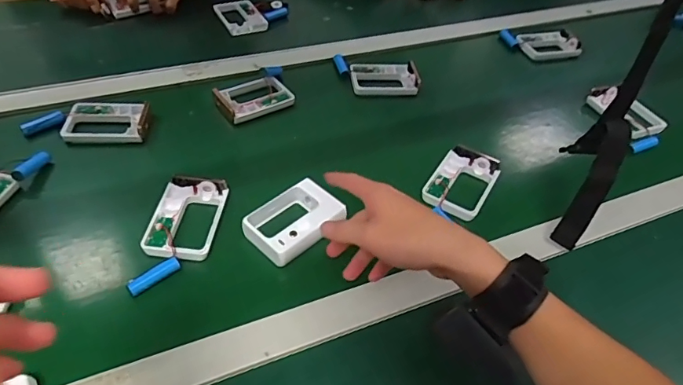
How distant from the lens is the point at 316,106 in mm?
691

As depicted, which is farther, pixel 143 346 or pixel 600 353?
pixel 143 346

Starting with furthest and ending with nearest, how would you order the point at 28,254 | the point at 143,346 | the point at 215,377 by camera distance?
the point at 28,254
the point at 143,346
the point at 215,377

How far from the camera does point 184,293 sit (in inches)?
18.43

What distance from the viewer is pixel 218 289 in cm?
48.0

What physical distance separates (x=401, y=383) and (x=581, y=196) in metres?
0.251

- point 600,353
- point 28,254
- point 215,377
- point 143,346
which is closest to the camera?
point 600,353

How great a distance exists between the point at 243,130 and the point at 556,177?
400mm

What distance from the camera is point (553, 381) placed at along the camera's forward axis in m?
0.352

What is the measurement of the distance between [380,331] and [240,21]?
60.9 cm

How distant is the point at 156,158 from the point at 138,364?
0.905ft

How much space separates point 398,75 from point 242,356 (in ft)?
1.649

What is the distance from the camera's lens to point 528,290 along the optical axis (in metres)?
0.340

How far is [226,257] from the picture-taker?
49.1 cm

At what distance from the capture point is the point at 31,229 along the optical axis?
511 mm

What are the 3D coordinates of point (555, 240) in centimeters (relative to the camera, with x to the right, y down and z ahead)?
(22.8, 5.1, 51.0)

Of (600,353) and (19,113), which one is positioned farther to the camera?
(19,113)

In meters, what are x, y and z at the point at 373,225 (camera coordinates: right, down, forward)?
(0.026, 0.026, 0.387)

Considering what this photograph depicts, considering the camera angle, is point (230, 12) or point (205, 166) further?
point (230, 12)

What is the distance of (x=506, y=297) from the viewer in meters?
0.349

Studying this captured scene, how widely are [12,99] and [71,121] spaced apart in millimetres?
112

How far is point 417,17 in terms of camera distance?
3.358 ft

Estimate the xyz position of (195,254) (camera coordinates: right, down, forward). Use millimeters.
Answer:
(-146, 62, 478)
